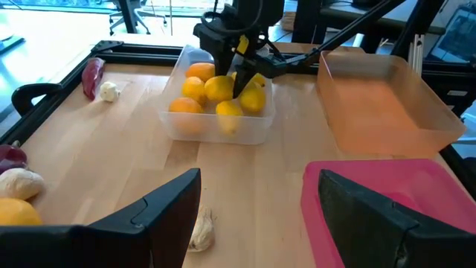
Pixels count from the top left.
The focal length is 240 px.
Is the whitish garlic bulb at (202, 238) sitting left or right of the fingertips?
left
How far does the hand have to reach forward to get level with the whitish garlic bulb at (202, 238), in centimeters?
about 11.5 cm
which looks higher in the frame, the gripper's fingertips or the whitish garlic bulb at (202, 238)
the gripper's fingertips
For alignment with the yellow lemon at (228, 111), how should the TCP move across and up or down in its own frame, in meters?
left by 0.030 m / down by 0.042 m
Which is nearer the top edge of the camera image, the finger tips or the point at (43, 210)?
the finger tips
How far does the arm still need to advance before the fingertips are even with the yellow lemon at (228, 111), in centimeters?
about 29.2 cm
